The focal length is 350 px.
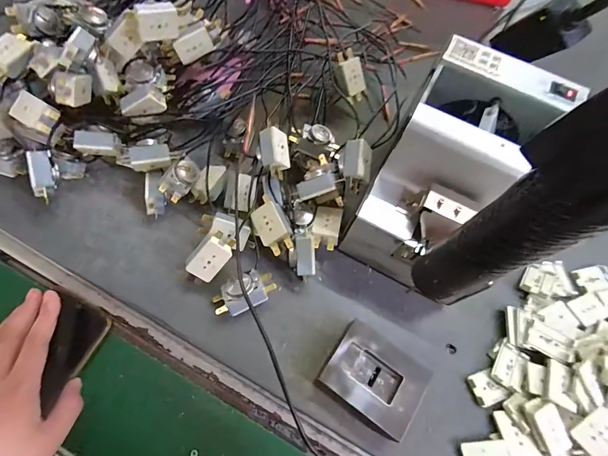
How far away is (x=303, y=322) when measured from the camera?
0.345 meters

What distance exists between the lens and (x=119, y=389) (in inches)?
12.62

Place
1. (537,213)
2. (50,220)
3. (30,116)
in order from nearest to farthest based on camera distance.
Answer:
(537,213) < (30,116) < (50,220)

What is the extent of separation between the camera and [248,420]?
1.072 feet

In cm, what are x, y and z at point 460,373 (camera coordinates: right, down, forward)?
(14.5, 13.8, 34.5)

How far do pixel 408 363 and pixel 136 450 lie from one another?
10.10 inches

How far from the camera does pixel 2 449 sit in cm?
23.8

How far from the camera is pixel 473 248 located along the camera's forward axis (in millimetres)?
202

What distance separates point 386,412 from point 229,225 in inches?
8.57

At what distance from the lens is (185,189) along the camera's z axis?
1.135 feet

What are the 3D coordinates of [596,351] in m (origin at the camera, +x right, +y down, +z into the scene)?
(0.264, 0.112, 0.344)

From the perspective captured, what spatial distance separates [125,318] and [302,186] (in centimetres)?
22.6

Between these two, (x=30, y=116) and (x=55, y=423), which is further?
(x=30, y=116)

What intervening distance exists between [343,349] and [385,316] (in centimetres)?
6.9

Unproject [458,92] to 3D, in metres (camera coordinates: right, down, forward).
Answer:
(0.142, -0.126, 0.340)

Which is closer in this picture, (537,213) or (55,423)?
(537,213)

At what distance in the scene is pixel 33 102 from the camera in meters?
0.304

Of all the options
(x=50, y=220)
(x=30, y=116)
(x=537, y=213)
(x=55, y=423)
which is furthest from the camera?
(x=50, y=220)

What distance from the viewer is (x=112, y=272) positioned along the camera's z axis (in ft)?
1.108

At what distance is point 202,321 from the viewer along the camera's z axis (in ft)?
1.070

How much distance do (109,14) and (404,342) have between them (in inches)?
18.13

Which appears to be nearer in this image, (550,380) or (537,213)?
(537,213)

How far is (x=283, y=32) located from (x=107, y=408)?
0.444m
